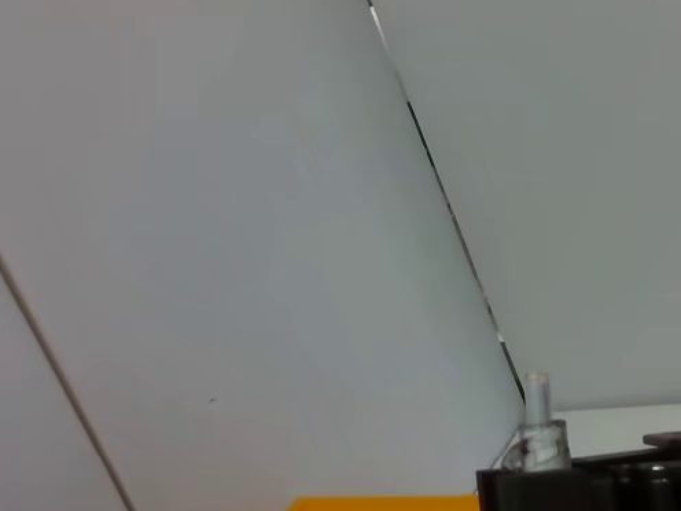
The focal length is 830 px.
- the spot at [280, 263] distance to camera: 56.1 centimetres.
- d(the spot at [622, 316], the spot at [261, 293]): 31.8 centimetres.
- distance from camera to the spot at [261, 293]: 54.2 centimetres.
- additional distance the spot at [622, 316] beyond the spot at [472, 503]: 24.1 centimetres.
- the spot at [633, 280] z distance from camera: 66.6 centimetres.
- proximity winner the spot at [334, 480] vs the spot at [352, 91]: The spot at [334, 480].
